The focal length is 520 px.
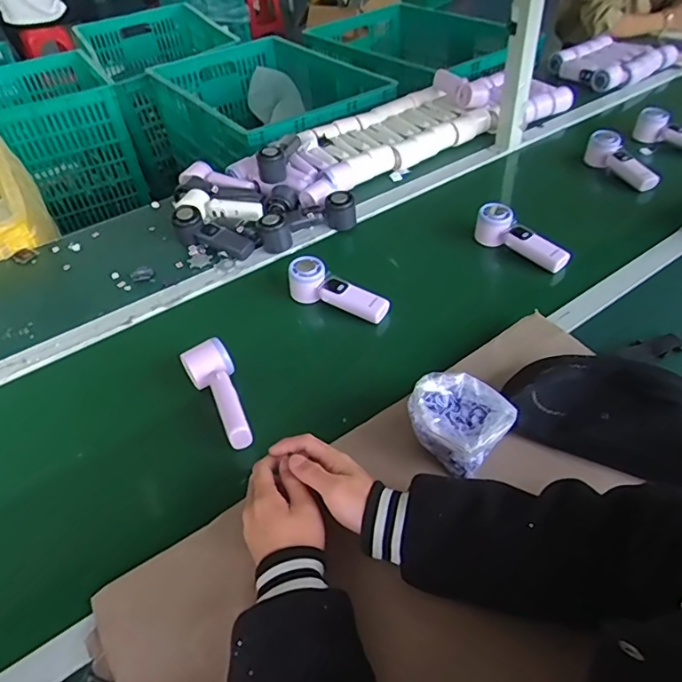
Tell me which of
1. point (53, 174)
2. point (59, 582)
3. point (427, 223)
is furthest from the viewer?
point (53, 174)

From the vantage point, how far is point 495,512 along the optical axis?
0.47 metres

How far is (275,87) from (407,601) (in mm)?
1637

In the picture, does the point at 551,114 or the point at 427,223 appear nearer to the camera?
the point at 427,223

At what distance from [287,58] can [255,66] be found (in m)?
0.12

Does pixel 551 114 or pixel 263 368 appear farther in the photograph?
pixel 551 114

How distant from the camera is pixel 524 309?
0.95 m

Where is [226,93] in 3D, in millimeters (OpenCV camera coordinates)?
(-367, -796, 1681)

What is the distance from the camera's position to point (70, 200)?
1594mm

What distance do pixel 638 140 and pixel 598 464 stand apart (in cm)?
95.0

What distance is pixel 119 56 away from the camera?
6.644 feet

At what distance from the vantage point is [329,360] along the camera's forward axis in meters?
0.88

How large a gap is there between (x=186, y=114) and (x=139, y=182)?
1.153 ft

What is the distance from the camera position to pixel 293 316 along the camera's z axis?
33.98 inches

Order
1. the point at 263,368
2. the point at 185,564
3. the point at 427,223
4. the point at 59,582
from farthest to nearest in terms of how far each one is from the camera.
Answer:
the point at 427,223
the point at 263,368
the point at 59,582
the point at 185,564

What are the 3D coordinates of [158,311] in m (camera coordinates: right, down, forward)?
(-0.295, -0.048, 0.843)

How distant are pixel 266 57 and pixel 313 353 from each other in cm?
123.4

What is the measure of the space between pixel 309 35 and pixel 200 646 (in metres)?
1.72

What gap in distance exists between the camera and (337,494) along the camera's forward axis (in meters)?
0.49

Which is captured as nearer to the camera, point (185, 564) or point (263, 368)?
point (185, 564)

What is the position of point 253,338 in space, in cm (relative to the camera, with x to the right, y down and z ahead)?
(-14.6, -0.4, 87.1)

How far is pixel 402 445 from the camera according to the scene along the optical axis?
0.62m

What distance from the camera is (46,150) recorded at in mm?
1487
